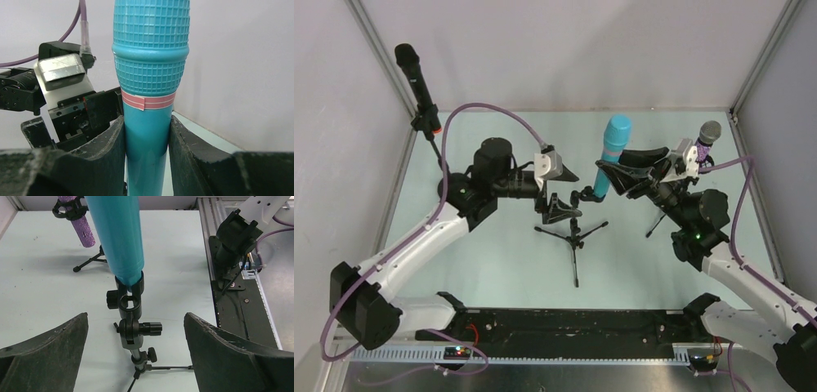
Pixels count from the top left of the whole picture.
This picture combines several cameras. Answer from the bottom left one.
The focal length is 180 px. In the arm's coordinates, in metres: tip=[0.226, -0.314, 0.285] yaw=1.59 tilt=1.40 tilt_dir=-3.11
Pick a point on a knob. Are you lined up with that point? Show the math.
Knob: at (153, 327)
Going straight down, the gripper lands at: (136, 319)
Error right in the picture ≈ 0.015 m
Error up in the picture ≈ -0.006 m
Picture right, in the arm's axes = (cos(yaw), sin(yaw)) = (cos(1.59), sin(1.59)) = (-0.019, 1.000)
Picture up, in the arm's axes = (-sin(yaw), cos(yaw)) = (-1.000, -0.019)
Move = error right × picture right + error up × picture up = 0.015 × (-0.019, 1.000) + (-0.006) × (-1.000, -0.019) = (0.006, 0.015) m
Target = tip + move = (0.226, -0.314) + (0.006, 0.015) = (0.232, -0.299) m
Length of the move = √(0.006² + 0.015²) = 0.016 m
Lined up (within 0.02 m)? 0.016 < 0.02, so yes
